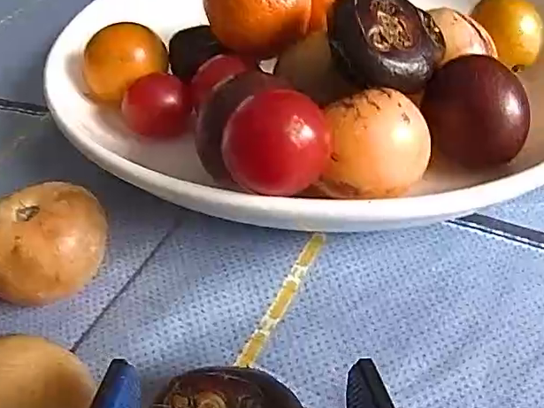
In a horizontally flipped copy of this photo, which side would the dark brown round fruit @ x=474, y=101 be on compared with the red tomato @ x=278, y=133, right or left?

left

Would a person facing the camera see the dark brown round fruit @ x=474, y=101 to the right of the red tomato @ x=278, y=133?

no

